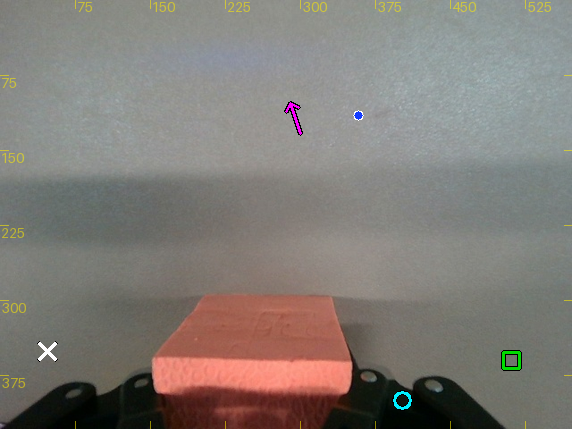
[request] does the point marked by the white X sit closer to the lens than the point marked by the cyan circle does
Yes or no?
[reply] no
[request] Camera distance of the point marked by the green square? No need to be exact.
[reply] 164 millimetres
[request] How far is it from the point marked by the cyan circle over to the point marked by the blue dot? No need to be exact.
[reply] 108 millimetres
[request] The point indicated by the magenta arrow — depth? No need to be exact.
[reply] 146 millimetres
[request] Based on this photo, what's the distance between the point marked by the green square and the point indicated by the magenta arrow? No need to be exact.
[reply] 159 millimetres
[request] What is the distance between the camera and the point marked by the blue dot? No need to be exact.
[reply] 146 millimetres
